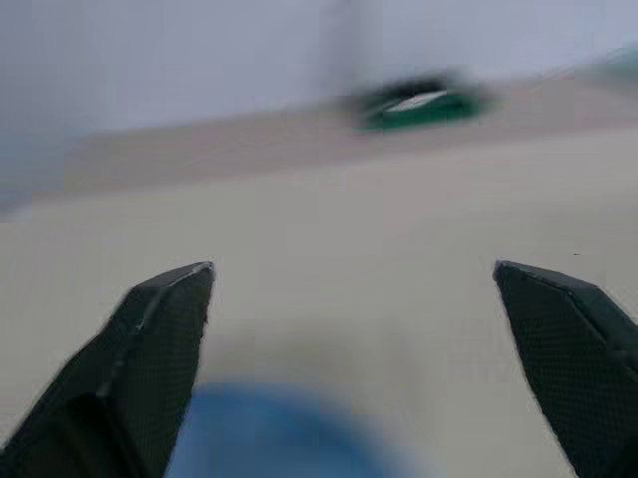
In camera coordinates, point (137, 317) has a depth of 3 inches.
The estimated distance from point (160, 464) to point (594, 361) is 3 inches.
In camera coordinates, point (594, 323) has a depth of 3 inches.
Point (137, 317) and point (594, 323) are 3 inches apart.
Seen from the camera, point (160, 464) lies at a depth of 3 inches.
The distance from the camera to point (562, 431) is 3 inches.
